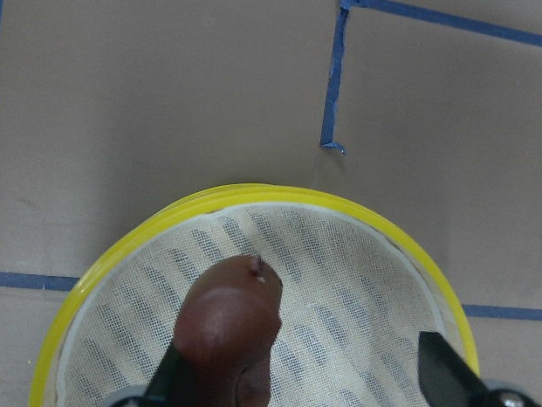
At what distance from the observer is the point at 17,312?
29.7 centimetres

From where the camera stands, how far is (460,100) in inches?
12.86

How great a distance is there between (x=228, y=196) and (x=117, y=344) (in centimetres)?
10.8

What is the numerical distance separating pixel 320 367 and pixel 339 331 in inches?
1.07

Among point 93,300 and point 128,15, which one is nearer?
point 93,300

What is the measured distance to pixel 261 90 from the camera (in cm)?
30.2

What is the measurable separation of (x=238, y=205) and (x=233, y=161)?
0.071 metres

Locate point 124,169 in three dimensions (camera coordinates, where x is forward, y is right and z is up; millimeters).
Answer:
(296, -106, 24)

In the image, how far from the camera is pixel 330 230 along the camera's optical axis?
25.2 cm

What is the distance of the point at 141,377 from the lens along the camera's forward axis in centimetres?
24.8

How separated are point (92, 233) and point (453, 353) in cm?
25.2

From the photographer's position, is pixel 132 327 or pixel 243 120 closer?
pixel 132 327

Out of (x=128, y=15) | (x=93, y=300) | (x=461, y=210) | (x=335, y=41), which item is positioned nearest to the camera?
(x=93, y=300)

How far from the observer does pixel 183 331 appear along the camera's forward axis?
0.140 m

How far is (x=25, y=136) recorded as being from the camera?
11.19 inches

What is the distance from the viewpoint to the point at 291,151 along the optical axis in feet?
1.018

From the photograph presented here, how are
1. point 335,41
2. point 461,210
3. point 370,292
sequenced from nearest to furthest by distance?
point 370,292 → point 335,41 → point 461,210

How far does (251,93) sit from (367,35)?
0.099 meters

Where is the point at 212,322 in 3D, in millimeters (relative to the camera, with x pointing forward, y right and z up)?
(138, -20, -40)

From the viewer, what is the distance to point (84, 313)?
0.229 metres

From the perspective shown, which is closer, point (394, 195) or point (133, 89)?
point (133, 89)

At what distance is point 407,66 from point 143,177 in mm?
218

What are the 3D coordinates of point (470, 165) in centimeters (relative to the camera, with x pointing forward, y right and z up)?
(33.4, 16.5, 3.1)
